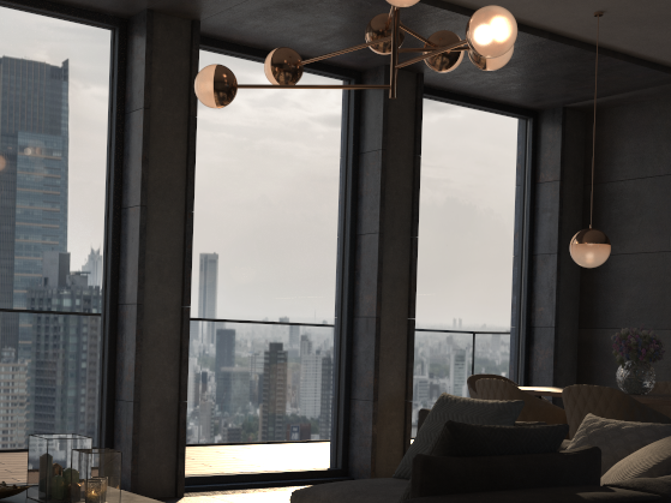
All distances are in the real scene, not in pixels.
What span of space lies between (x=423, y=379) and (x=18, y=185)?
11.5 ft

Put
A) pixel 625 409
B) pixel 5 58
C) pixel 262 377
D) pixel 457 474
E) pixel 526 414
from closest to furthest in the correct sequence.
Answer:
pixel 457 474
pixel 625 409
pixel 526 414
pixel 5 58
pixel 262 377

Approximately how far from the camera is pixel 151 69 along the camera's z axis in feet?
21.5

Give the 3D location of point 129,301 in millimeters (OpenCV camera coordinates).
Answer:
(-1277, 311, 6493)

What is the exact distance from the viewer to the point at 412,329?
779 cm

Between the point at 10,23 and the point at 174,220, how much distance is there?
1.51 meters

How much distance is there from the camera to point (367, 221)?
7744 mm

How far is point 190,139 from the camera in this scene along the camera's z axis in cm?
671

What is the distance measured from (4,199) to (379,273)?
8.90 feet

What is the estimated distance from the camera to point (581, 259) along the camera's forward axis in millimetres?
6476

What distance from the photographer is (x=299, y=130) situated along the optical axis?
25.0 ft

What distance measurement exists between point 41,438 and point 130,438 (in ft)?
7.30

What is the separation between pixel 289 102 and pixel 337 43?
577 millimetres

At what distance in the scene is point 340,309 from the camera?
25.5 ft

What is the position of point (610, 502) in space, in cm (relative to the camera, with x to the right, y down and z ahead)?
(80, 73, 308)

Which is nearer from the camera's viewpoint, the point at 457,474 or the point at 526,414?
the point at 457,474

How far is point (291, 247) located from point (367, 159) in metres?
0.89

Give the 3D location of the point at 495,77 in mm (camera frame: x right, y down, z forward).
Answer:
(1169, -1272, 8051)

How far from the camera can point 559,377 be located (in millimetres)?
8826

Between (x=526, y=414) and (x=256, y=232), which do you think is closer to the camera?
(x=526, y=414)

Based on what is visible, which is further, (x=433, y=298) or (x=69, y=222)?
(x=433, y=298)

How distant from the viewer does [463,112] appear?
28.3ft

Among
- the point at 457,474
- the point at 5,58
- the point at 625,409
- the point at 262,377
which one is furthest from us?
the point at 262,377
